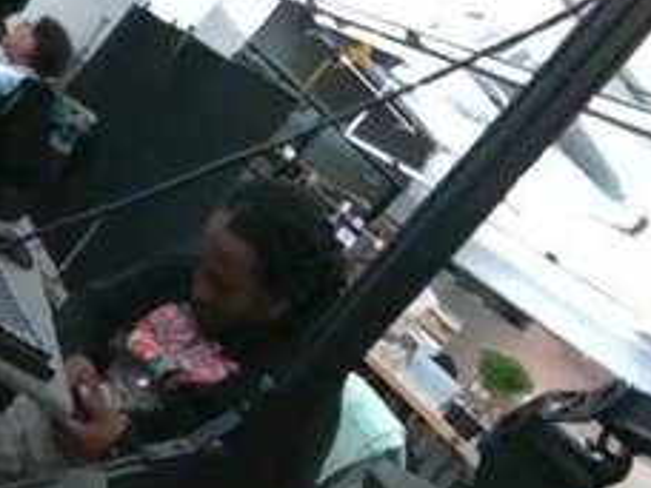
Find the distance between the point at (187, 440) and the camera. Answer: 0.67 metres
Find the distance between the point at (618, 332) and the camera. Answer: 5.17 metres
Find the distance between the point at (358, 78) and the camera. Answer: 5.30 metres
